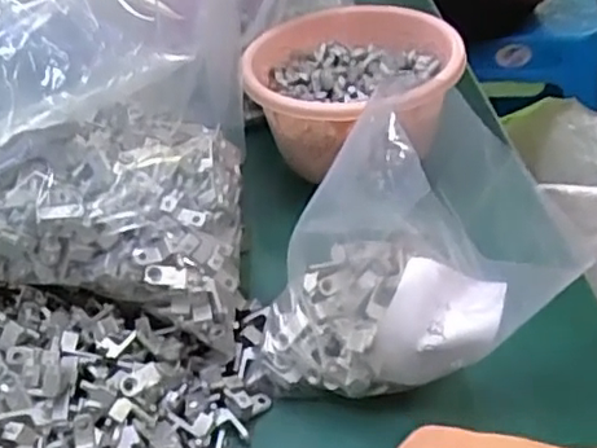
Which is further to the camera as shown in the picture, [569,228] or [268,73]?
[268,73]

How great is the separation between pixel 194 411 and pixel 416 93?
0.765 ft

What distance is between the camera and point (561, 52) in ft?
3.680

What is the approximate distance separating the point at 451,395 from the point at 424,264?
0.266 ft

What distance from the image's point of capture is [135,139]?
0.481 metres

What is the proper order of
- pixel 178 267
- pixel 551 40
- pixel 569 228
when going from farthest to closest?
pixel 551 40
pixel 178 267
pixel 569 228

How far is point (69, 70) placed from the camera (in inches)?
17.51

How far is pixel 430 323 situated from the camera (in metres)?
0.341

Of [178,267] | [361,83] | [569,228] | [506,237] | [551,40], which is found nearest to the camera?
[569,228]

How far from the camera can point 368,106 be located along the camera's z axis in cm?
45.3

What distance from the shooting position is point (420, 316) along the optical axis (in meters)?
0.339

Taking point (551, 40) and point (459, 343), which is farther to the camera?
point (551, 40)

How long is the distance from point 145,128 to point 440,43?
0.211 metres

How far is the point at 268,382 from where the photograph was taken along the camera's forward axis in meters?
0.391

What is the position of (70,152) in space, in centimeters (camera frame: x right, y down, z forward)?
(-13.2, -4.2, 42.5)

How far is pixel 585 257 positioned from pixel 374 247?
13.0cm

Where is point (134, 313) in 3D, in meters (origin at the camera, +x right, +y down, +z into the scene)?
(-0.088, 0.048, 0.392)

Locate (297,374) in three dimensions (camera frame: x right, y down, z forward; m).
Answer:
(-0.001, 0.078, 0.382)

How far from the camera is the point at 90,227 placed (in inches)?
14.28

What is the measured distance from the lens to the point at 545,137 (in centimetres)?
75.0

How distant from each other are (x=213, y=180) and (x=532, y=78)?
87.5 centimetres

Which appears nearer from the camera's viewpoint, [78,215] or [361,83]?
[78,215]

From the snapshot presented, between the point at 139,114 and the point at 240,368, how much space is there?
0.624ft
